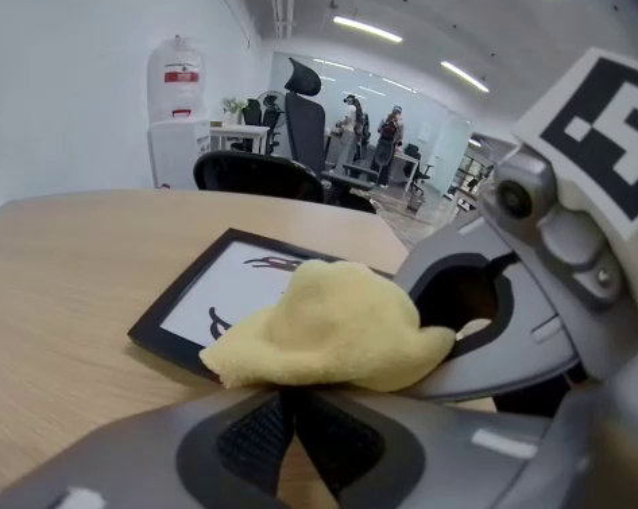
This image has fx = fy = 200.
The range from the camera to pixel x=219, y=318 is 13.0 centimetres.
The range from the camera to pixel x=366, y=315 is 7.9 centimetres.
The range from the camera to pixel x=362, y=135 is 393.9 centimetres.
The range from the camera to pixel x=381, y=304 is 8.3 centimetres.
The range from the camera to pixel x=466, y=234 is 10.4 centimetres.
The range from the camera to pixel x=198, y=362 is 9.7 centimetres.
